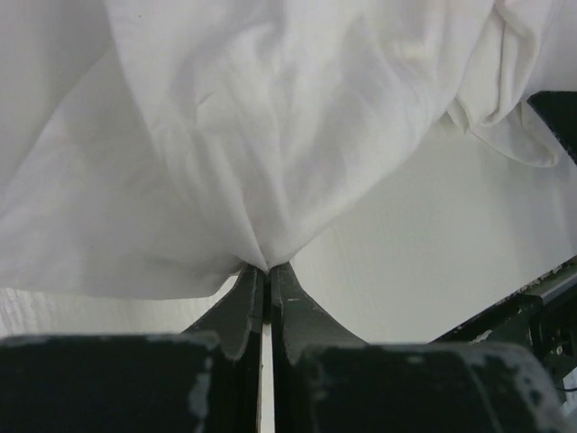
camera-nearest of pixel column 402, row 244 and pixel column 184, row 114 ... pixel column 184, row 114
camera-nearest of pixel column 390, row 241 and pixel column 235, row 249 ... pixel column 235, row 249
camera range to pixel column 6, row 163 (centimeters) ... 17
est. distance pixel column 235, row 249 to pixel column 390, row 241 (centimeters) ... 18
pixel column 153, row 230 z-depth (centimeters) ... 20
